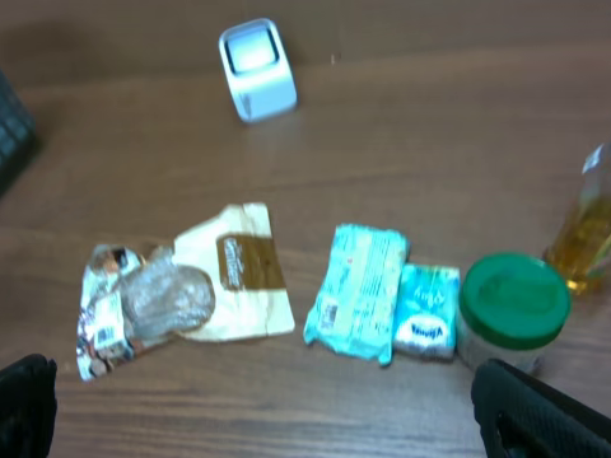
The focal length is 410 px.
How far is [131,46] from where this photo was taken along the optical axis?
2.425 feet

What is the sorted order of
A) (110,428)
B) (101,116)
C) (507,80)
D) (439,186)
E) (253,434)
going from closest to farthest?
(253,434) → (110,428) → (439,186) → (507,80) → (101,116)

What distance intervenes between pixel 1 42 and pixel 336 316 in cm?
91.1

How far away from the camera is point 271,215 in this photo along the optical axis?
0.49 metres

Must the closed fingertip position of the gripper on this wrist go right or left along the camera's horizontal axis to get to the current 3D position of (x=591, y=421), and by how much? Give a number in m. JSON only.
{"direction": "right", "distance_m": 0.052}

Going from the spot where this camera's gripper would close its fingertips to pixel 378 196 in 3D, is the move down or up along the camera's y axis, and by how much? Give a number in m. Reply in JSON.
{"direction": "up", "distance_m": 0.071}

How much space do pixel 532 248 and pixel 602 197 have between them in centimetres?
11.3

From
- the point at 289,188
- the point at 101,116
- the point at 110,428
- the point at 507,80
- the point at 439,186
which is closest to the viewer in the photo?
the point at 110,428

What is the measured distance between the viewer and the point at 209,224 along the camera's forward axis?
1.473ft

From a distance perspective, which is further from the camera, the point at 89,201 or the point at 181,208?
the point at 89,201

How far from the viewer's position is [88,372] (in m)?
0.40

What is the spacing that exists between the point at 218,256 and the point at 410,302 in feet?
0.63

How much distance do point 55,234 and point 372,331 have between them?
44.8 centimetres

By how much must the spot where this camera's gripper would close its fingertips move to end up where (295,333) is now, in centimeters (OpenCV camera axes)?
(-0.2, 6.4, 29.4)

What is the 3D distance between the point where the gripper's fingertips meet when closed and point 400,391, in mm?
278

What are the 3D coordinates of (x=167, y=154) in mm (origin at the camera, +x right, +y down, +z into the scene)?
(-207, -111, 603)

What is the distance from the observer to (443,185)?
46.5 cm

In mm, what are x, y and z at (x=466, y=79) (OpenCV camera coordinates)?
(216, -201, 569)

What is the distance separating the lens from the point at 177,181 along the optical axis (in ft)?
1.84

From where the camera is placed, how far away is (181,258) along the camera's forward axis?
0.42 meters

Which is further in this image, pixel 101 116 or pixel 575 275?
pixel 101 116

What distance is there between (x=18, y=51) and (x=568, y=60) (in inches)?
38.66

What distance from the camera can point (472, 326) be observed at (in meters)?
0.30

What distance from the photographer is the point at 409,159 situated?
49.8 centimetres

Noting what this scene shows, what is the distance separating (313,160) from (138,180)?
258 millimetres

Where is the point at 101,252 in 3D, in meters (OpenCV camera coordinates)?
(-0.229, 0.027, 0.446)

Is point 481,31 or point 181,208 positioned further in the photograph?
point 481,31
